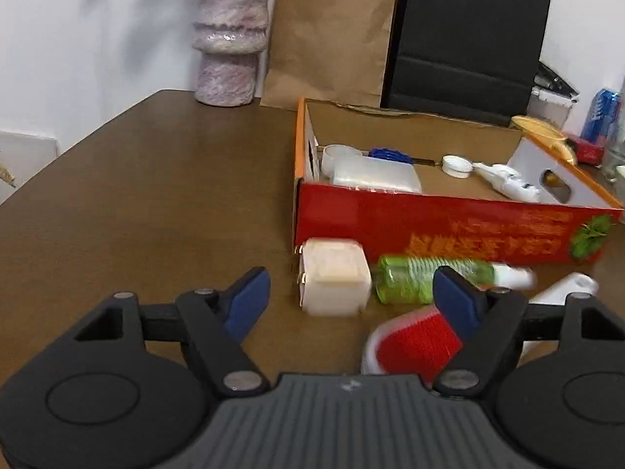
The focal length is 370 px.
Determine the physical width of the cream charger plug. Roughly 1.8 inches.
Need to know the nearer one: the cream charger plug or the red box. It's the cream charger plug.
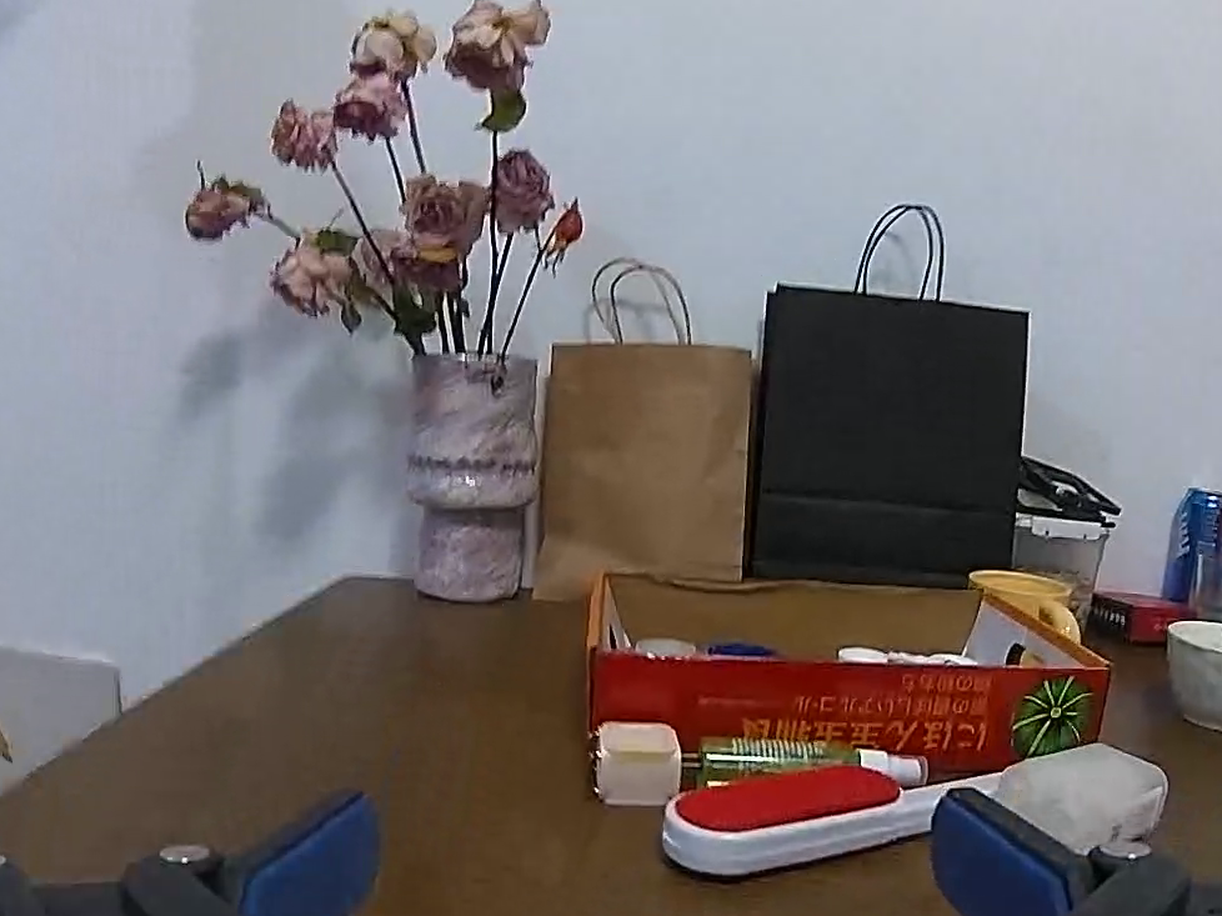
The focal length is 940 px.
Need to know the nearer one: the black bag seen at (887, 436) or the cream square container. It's the cream square container.
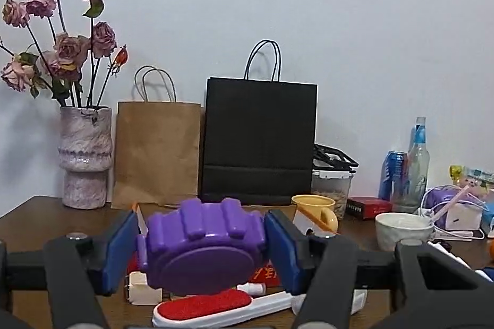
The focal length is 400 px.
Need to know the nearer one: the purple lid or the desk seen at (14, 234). It's the purple lid.
